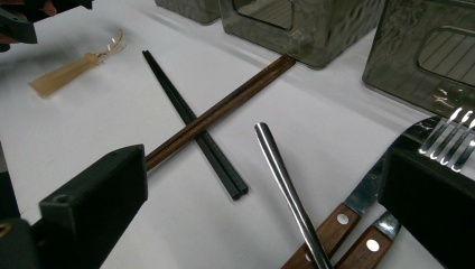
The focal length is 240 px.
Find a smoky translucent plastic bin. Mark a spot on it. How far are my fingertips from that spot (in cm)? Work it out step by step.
Where the fingertips would meet: at (256, 148), depth ≈ 11.2 cm
Smoky translucent plastic bin: at (307, 29), depth ≈ 21.5 cm
Forward = object depth − fingertip depth = 21.5 − 11.2 = 10.3 cm
Right of the fingertips ≈ 5.3 cm
Down from the fingertips ≈ -9.9 cm
Straight-line distance = √(forward² + right² + down²) = √(10.3² + 5.3² + (-9.9)²) = 15.2 cm
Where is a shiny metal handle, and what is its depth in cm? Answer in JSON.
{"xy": [264, 136], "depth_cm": 19.2}
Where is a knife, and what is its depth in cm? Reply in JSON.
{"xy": [337, 226], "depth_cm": 13.3}
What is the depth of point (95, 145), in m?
0.217
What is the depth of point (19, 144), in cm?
23.4
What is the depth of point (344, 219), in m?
0.135
